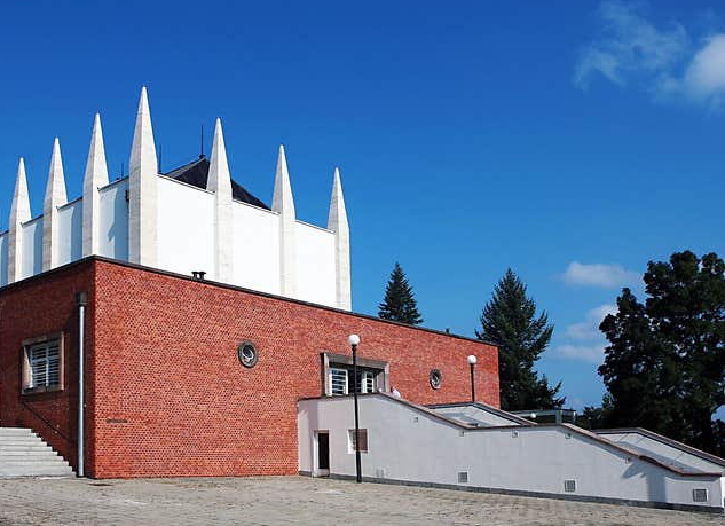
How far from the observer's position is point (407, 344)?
33.0 meters

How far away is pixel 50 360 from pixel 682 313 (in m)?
34.0

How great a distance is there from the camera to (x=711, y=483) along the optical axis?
713 inches

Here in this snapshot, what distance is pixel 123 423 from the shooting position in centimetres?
2084

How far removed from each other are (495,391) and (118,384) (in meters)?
22.1

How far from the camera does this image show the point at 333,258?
4516cm

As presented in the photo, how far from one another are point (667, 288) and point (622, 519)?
3147 centimetres

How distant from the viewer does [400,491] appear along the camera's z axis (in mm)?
21029

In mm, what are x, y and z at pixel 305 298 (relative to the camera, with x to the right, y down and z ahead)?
(-3005, 1863, 41981)

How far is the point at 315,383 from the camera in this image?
27823mm

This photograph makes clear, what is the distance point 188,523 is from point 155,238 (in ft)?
79.3

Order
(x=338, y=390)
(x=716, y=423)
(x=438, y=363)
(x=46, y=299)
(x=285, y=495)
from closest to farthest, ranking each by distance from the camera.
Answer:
(x=285, y=495)
(x=46, y=299)
(x=338, y=390)
(x=438, y=363)
(x=716, y=423)

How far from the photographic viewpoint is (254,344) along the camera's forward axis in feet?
84.0

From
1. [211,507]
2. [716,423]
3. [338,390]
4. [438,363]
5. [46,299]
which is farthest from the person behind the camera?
[716,423]

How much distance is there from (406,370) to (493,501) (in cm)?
1348

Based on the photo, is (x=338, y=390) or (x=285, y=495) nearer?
(x=285, y=495)

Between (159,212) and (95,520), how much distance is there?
25104 mm

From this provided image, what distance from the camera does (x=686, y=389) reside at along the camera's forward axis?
139 ft

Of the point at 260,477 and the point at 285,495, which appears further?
the point at 260,477

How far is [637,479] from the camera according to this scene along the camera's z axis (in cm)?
1912

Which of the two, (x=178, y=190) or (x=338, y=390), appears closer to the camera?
(x=338, y=390)

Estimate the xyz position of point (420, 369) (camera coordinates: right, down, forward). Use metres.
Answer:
(2.41, 4.43, 33.52)

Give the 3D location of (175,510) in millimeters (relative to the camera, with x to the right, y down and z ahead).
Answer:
(-3327, 4410, 14041)
